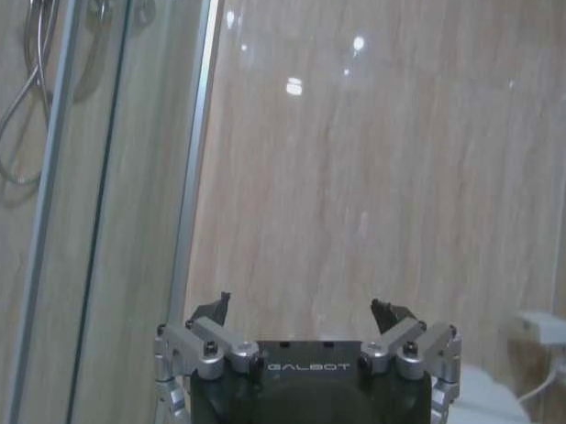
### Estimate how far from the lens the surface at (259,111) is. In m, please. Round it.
0.88 m

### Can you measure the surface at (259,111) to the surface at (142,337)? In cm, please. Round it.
54 cm

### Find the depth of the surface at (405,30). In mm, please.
890 mm

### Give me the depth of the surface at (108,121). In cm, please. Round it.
46 cm

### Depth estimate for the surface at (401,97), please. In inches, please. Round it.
35 in

